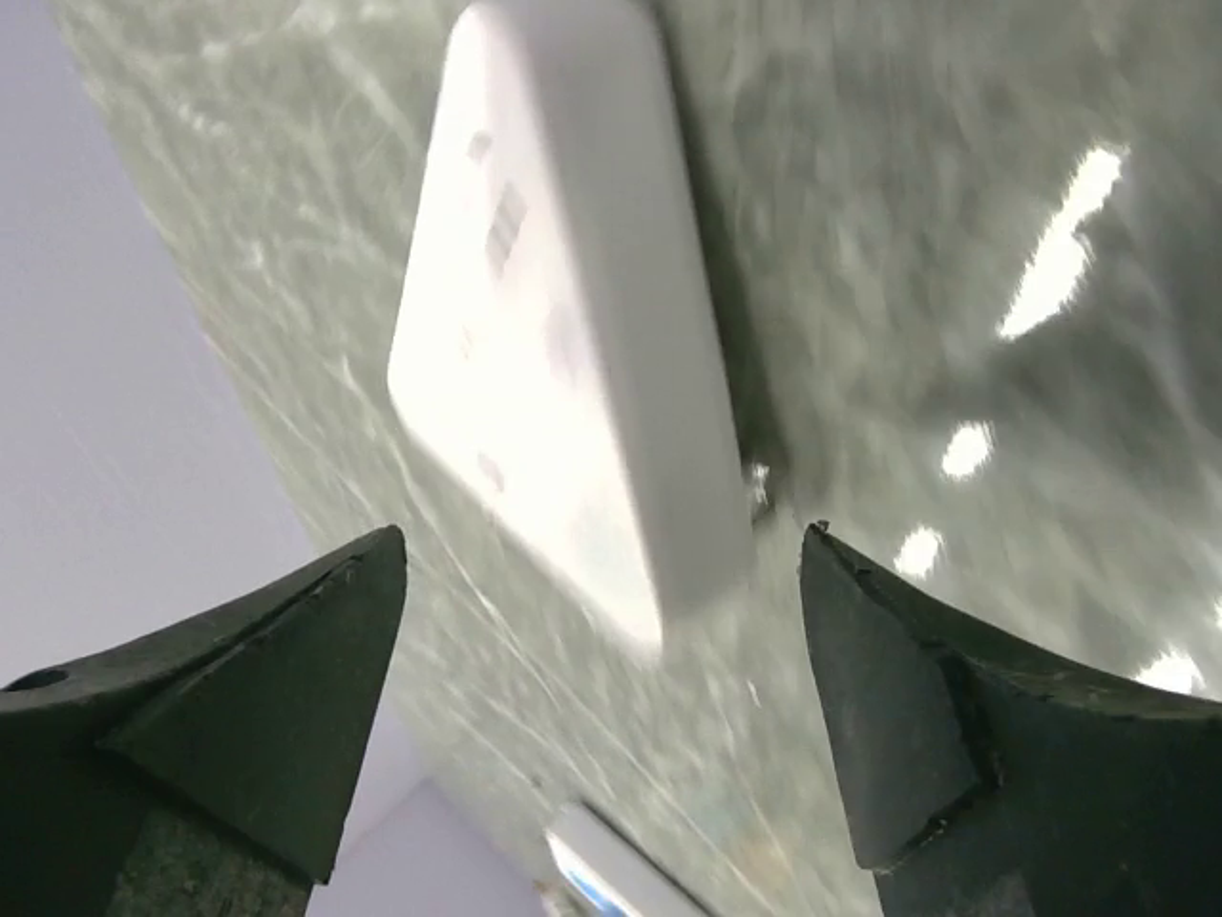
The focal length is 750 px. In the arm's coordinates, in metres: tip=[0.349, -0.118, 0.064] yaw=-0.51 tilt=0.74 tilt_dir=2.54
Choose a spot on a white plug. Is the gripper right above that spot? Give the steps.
White plug: pixel (558, 373)
Spot straight below the gripper: (628, 522)
Error right in the picture ≈ -0.023 m
Error up in the picture ≈ 0.024 m
Picture right, in the arm's axes = (cos(yaw), sin(yaw)) = (cos(-0.51), sin(-0.51)) = (0.873, -0.488)
Picture up, in the arm's axes = (-sin(yaw), cos(yaw)) = (0.488, 0.873)
Move = error right · picture right + error up · picture up = -0.023 · (0.873, -0.488) + 0.024 · (0.488, 0.873) = (-0.008, 0.032) m
Target = tip + move = (0.349, -0.118) + (-0.008, 0.032) = (0.341, -0.086) m
Distance to move = √((-0.008)² + 0.032²) = 0.033 m
Lined up (within 0.02 m)? 0.033 ≥ 0.02, so no
